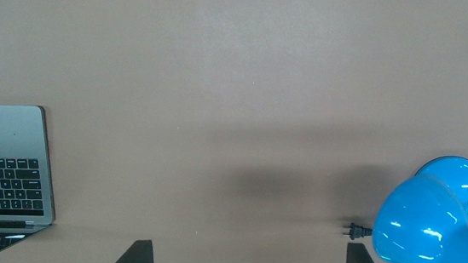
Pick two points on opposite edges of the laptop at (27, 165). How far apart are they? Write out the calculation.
True span: about 23.2 cm
Opposite edges: (27, 105), (27, 237)
Apparent span = 237 - 105 = 132 px
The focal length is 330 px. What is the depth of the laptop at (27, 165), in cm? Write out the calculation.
Depth = focal length * true span / apparent span = 330 * 23.2 / 132 = 58.0 cm
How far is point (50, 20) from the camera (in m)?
0.532
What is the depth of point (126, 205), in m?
0.583
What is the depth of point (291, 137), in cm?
56.5
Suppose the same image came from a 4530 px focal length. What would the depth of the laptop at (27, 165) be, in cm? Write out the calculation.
Depth = focal length * true span / apparent span = 4530 * 23.2 / 132 = 796.2 cm
